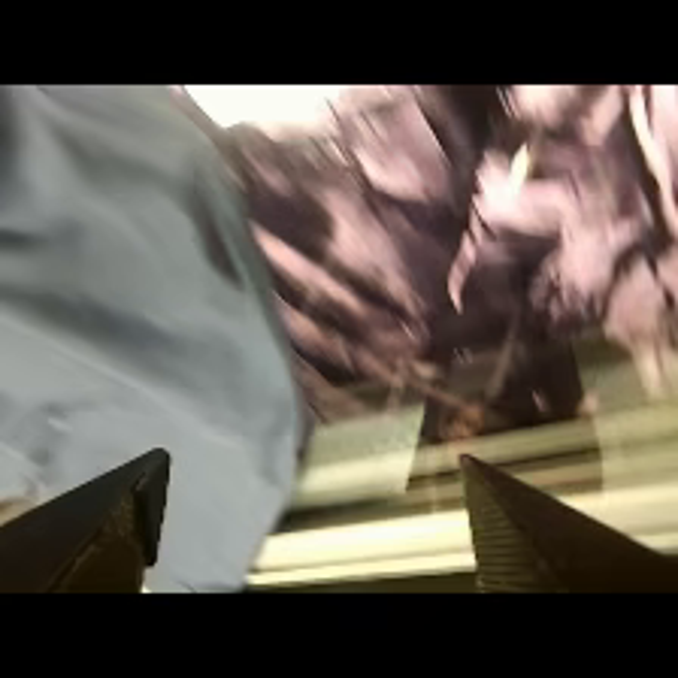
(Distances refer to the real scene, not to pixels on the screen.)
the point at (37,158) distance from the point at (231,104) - 3.4 in
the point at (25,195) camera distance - 11.5 in
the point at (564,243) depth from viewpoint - 9.9 in
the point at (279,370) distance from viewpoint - 12.8 in
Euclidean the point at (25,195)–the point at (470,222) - 7.2 in
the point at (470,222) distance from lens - 10.1 in
